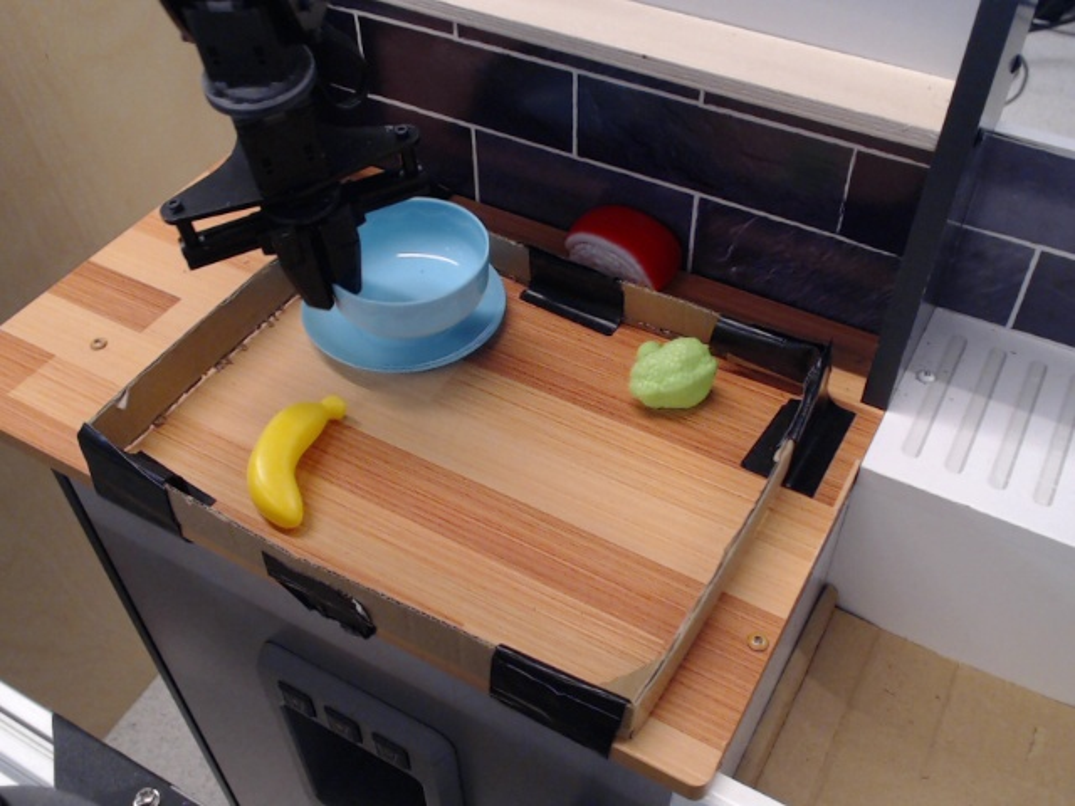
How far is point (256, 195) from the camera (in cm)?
39.5
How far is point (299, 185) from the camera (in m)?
0.396
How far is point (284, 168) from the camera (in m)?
0.388
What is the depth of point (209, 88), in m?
0.363
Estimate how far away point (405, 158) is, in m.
0.418
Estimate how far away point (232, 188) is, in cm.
39.8
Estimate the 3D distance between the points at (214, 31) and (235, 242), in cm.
9.3
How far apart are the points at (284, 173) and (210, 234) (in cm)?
4.5
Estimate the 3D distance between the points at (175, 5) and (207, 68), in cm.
2.2
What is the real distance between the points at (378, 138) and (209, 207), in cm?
7.2
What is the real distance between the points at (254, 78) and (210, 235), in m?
0.078
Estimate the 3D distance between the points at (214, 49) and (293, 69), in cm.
2.8
